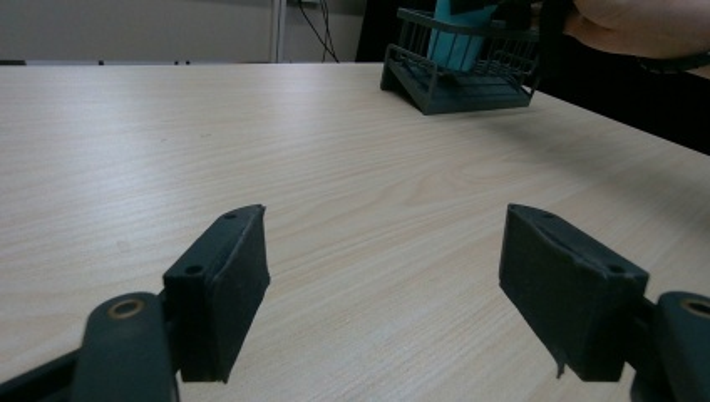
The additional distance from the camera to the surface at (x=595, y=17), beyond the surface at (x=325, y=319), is 16 centimetres.
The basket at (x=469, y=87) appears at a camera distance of 51 centimetres.
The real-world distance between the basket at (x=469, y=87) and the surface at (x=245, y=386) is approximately 48 centimetres.
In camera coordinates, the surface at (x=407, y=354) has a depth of 17 centimetres.
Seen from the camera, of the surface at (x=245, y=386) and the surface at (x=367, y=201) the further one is the surface at (x=367, y=201).
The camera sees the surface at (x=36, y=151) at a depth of 25 centimetres.
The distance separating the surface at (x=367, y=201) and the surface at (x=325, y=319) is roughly 11 centimetres.
